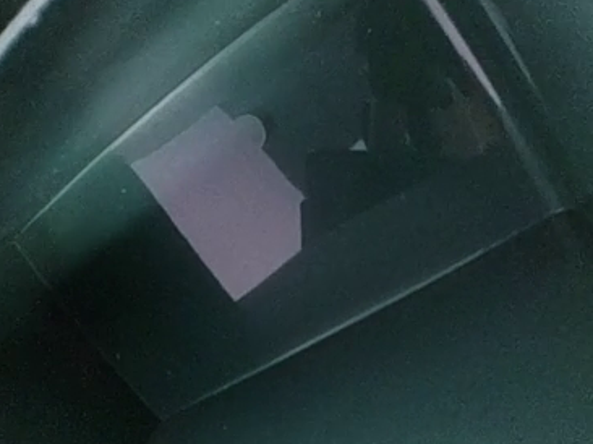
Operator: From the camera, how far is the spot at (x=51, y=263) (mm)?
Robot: 121
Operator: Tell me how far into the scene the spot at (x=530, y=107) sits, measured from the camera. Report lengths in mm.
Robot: 83
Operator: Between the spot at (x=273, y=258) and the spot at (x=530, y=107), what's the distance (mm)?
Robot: 55
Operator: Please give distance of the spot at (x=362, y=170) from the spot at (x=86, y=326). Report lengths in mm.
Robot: 76
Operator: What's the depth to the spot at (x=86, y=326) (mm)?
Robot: 125
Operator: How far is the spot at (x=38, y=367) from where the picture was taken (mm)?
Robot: 110
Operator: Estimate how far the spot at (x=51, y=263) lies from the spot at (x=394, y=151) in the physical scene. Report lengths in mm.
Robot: 82
